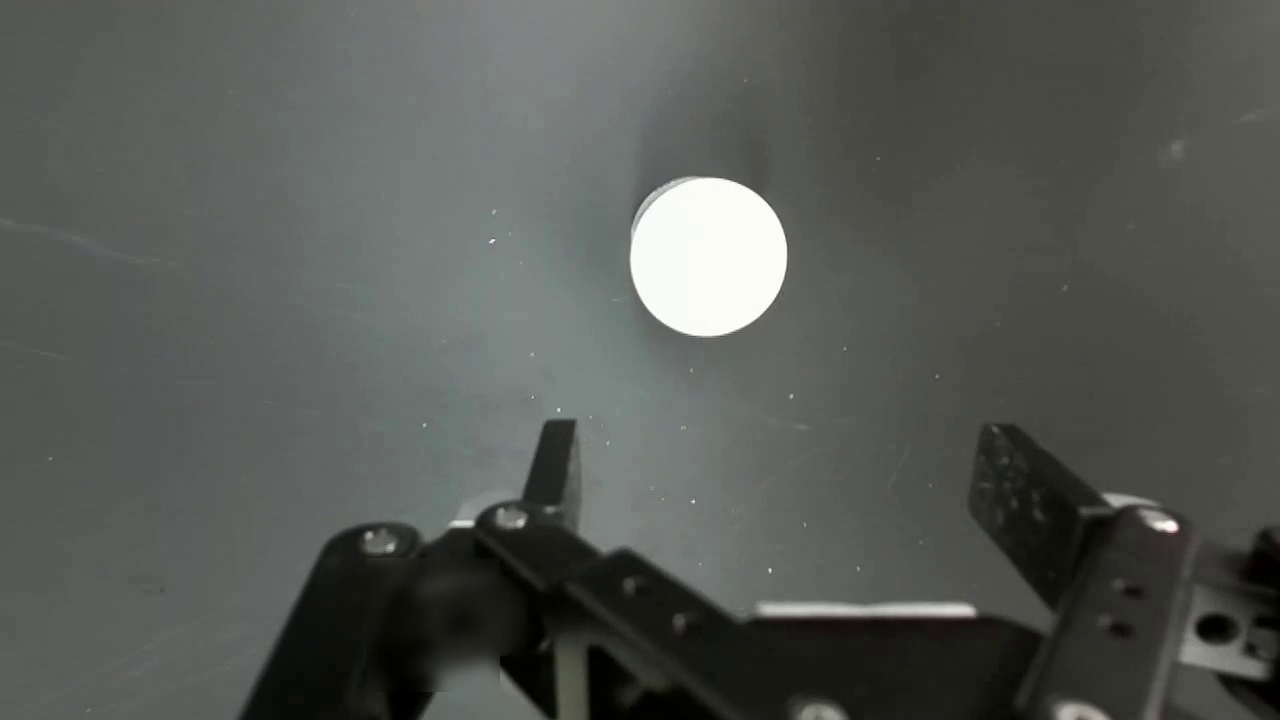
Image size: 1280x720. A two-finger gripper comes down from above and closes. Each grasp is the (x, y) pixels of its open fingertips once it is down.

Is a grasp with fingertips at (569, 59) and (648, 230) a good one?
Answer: No

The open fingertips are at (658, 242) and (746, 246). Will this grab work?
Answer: No

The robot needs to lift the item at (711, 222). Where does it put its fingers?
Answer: [[627, 315], [777, 185]]

